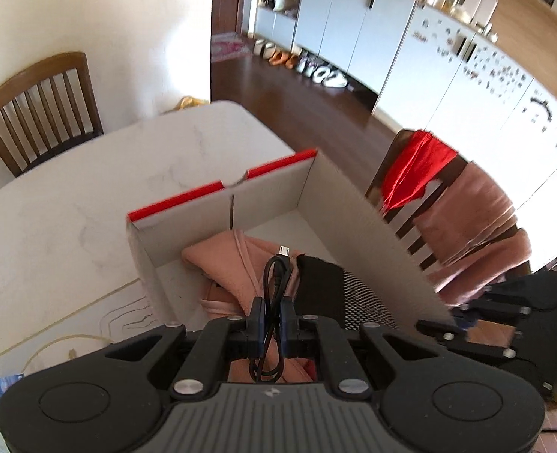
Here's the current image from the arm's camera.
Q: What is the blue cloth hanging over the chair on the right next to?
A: The cloths on that chair are red and pink, not blue.
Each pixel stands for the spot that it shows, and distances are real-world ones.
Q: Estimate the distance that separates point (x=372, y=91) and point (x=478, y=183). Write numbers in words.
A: One hundred eighty-three centimetres
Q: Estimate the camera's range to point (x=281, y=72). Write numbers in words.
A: Two hundred fifteen centimetres
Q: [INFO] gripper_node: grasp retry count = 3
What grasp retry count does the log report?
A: 3 retries
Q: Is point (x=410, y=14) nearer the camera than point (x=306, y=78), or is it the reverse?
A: Point (x=410, y=14)
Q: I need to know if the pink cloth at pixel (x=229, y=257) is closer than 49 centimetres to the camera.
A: Yep
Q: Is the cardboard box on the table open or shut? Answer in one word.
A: Open
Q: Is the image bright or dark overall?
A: Fairly bright
